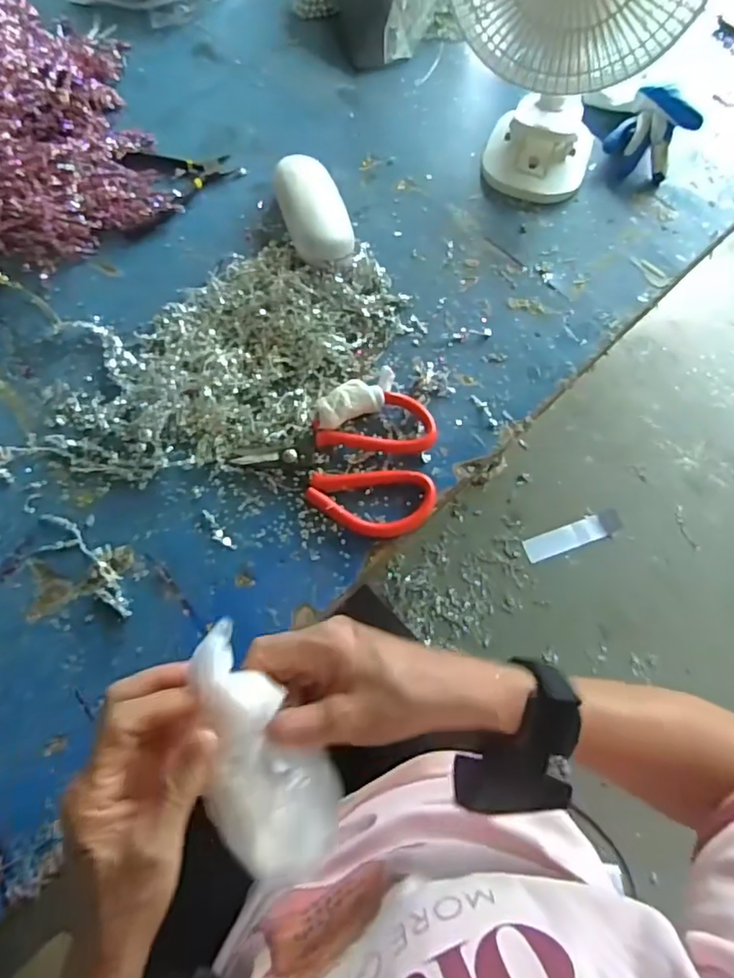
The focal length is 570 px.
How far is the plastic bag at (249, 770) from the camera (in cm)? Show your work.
Opposite edges: (189, 659), (324, 860)
True size ≈ 13.0 cm
Size in pixels = sqrt((324 - 189)^2 + (860 - 659)^2) = 242 px
Depth = focal length * true size / size in pixels = 570 * 13.0 / 242 = 30.6 cm
